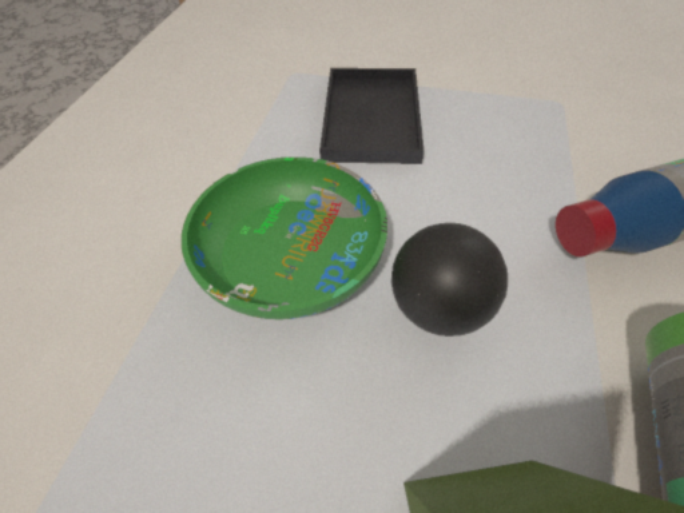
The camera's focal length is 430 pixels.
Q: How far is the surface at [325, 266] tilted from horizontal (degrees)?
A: Around 0°.
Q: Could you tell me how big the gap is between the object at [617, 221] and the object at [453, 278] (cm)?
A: Around 5.6 centimeters.
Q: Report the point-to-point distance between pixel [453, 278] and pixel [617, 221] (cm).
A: Around 11.1 centimeters.
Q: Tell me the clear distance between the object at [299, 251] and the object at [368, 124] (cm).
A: Around 3.5 centimeters.
